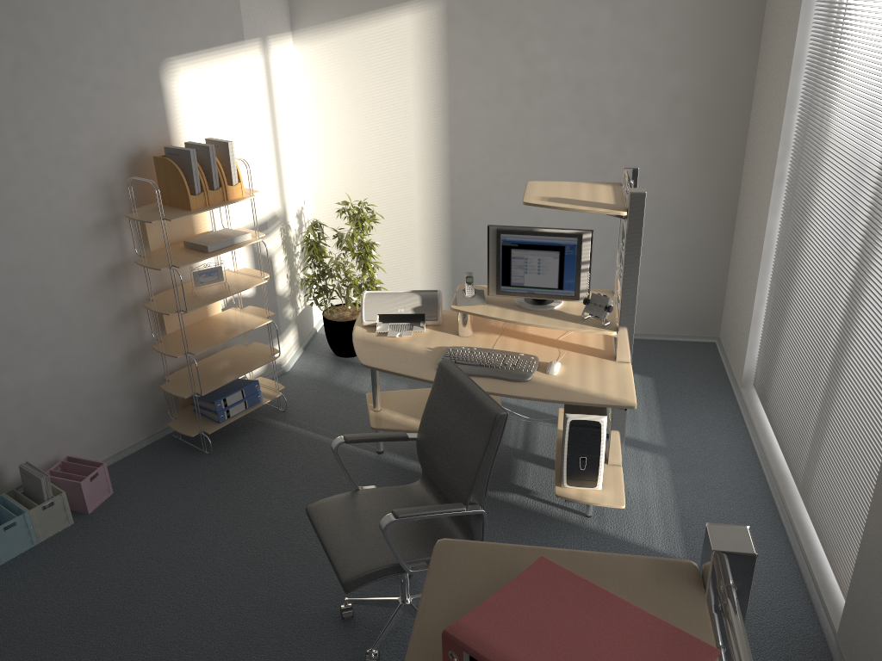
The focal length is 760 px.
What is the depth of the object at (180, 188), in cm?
398.0
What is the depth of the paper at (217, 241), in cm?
423.8
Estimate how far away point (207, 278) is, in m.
4.20
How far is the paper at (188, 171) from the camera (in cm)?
398.7
